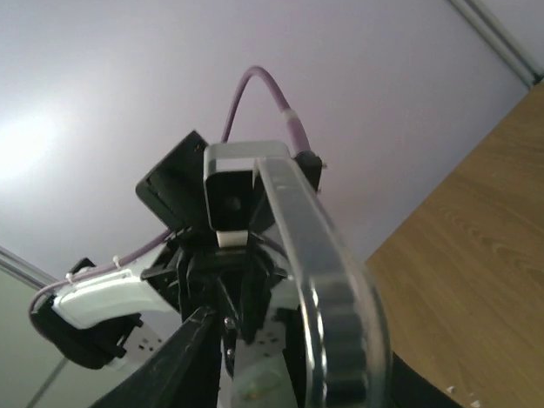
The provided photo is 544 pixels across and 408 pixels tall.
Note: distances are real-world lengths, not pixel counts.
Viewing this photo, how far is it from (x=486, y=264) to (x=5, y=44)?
0.92 metres

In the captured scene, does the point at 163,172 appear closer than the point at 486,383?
Yes

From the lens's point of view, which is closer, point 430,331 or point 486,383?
point 486,383

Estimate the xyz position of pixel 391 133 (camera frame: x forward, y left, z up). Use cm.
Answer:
(71.8, -25.1, 14.9)

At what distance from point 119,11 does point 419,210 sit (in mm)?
697

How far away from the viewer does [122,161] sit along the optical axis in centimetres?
72.4

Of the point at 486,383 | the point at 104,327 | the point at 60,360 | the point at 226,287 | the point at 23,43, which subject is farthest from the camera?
the point at 60,360

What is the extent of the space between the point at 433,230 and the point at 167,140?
55.2cm

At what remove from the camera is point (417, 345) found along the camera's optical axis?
49.2 cm

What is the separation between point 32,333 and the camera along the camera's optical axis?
0.87 metres

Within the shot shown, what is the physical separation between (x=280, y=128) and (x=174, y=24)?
28.1 centimetres

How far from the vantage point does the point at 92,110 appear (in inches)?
27.07

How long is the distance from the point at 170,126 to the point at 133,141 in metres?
0.09

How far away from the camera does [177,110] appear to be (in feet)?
2.27

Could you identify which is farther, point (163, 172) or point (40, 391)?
point (40, 391)

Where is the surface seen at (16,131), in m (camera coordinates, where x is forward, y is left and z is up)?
(0.697, 0.530, 0.150)

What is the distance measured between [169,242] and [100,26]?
52.7 cm

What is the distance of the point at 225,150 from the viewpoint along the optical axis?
0.17 m

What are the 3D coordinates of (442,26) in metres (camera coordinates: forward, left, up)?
(0.653, -0.329, 0.342)

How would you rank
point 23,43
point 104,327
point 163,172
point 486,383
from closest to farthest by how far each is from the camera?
point 163,172, point 486,383, point 104,327, point 23,43

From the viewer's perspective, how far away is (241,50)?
0.66 m

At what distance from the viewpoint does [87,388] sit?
37.36 inches

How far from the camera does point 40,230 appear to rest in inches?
30.52
